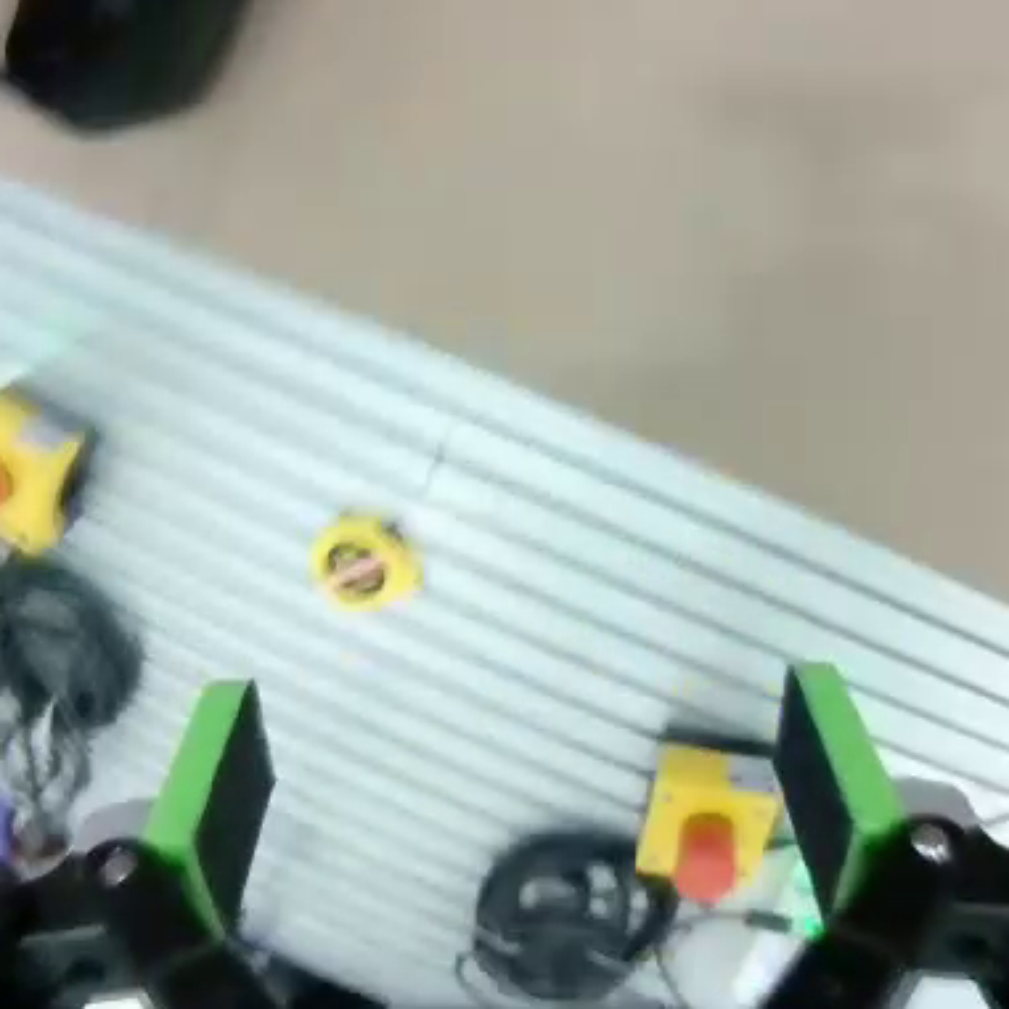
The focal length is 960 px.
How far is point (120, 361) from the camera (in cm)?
57.3
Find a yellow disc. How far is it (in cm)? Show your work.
Position in the image: (361, 560)
Opposite edges: (327, 527), (400, 600)
Size in the image = √((400 − 327)² + (600 − 527)²) = 103 px
Actual size ≈ 6.1 cm
Depth = focal length × actual size / size in the image = 960 × 6.1 / 103 = 56.9 cm
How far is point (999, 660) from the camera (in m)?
0.52
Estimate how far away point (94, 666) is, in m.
0.64
